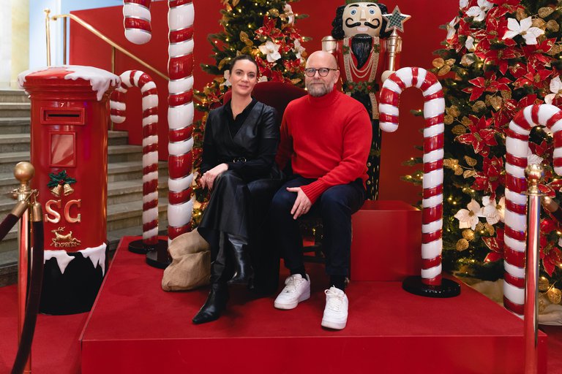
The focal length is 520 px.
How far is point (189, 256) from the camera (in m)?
2.895
